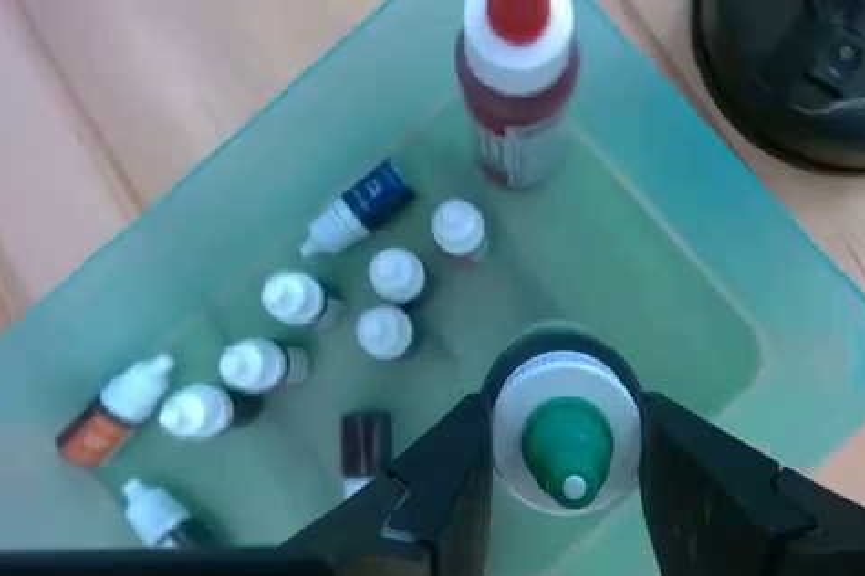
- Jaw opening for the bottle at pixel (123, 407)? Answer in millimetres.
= 17
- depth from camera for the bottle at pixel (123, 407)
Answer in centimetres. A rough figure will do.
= 22
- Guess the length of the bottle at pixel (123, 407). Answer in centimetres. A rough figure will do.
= 5
